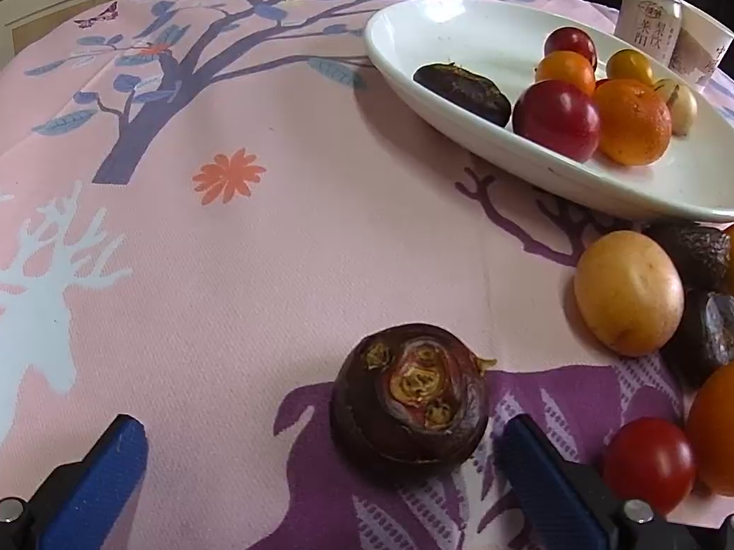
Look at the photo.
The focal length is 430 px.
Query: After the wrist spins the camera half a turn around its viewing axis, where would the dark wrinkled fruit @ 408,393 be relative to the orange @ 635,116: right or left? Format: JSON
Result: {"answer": "right"}
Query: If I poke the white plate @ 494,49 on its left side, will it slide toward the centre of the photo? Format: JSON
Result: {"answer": "no"}
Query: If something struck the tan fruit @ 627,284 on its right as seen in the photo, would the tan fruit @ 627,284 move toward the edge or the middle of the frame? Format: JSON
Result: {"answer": "the middle"}
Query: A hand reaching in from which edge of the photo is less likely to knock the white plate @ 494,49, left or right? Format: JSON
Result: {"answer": "left"}
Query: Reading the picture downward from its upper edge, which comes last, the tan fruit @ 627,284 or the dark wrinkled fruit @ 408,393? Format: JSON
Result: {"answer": "the dark wrinkled fruit"}
